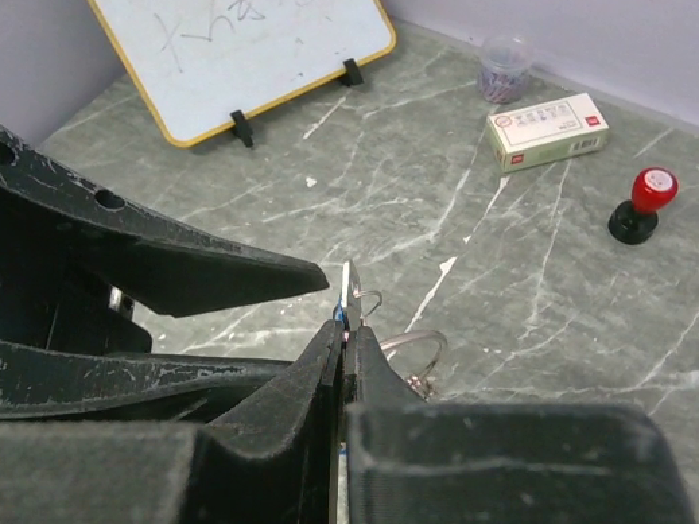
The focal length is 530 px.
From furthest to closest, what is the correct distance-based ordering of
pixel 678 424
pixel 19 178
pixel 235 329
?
pixel 235 329
pixel 678 424
pixel 19 178

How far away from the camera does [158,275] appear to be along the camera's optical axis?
0.632 ft

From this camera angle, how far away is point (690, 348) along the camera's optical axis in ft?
1.464

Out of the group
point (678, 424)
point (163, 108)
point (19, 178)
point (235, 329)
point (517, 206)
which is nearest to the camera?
point (19, 178)

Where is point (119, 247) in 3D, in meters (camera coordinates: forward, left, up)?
(0.180, 0.077, 0.005)

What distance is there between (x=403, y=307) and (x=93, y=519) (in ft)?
1.535

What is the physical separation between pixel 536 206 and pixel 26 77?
23.52 inches

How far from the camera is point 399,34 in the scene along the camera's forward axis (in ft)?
2.270

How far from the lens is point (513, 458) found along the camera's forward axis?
34 millimetres

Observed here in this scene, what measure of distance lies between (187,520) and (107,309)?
186mm

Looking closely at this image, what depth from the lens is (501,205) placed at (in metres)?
0.541

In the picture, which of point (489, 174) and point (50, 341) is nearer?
point (50, 341)

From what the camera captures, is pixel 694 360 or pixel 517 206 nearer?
pixel 694 360

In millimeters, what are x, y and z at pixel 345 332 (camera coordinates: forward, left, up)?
(145, 1, -19)

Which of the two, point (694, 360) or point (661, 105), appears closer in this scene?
point (694, 360)

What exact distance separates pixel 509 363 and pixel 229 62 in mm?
441

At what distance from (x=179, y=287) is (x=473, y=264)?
0.361 m

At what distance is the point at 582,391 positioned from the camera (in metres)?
0.438

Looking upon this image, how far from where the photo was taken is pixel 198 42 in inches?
23.45

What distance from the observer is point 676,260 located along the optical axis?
19.26 inches

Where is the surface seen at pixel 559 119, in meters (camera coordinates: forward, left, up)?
(0.544, -0.219, 0.149)

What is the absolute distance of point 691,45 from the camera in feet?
1.731

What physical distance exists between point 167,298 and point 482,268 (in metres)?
0.361
